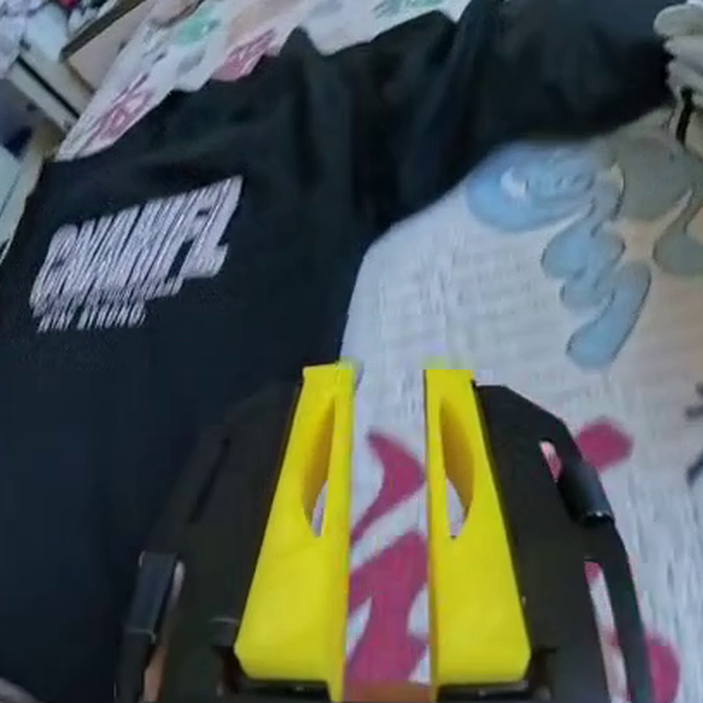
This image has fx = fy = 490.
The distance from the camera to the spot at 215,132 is 0.534 metres.
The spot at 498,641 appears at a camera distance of 0.058 metres.
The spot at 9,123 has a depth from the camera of 2.426 metres.
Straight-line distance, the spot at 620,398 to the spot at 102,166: 0.731 metres.
